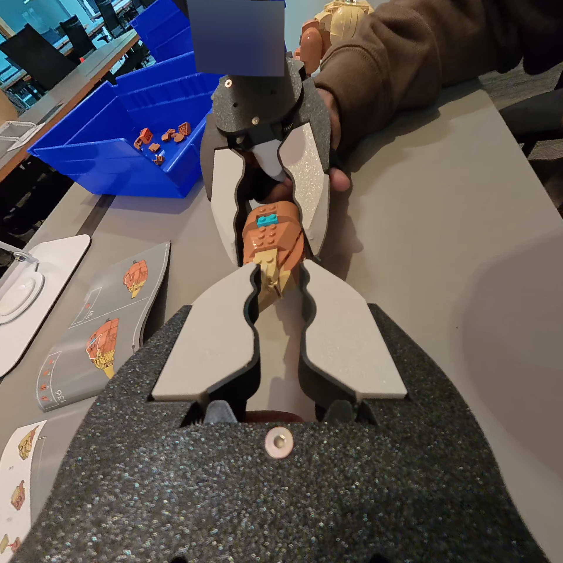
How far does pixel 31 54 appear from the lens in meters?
2.03

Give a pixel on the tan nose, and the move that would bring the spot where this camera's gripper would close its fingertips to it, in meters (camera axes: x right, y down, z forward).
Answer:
(274, 283), offset (-0.004, 0.011, 0.002)

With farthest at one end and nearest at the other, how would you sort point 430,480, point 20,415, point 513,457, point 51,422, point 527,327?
point 20,415 > point 51,422 > point 527,327 > point 513,457 > point 430,480

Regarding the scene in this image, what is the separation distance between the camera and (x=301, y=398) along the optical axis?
0.17 m

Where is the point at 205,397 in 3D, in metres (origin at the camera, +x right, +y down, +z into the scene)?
(-0.020, 0.031, 0.063)

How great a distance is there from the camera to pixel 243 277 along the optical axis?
111 millimetres

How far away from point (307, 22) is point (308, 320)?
46.6 centimetres

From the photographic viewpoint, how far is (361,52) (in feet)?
0.73

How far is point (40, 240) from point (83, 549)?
24.06 inches

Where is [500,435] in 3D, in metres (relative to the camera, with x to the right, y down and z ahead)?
(0.122, 0.086, 0.132)

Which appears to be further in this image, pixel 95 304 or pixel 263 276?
pixel 95 304

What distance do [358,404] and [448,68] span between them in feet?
1.17

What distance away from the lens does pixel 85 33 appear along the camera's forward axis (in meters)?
3.67

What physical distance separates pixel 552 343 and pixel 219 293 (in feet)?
0.65

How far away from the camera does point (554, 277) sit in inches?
6.31

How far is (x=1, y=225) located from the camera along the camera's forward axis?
1.52m

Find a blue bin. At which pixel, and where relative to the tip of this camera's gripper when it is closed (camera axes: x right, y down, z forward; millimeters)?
[106,146], offset (-216, -158, 149)

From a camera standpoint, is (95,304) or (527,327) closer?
(527,327)

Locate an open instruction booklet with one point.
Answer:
(122, 304)

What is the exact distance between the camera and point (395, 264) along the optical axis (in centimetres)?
20.1
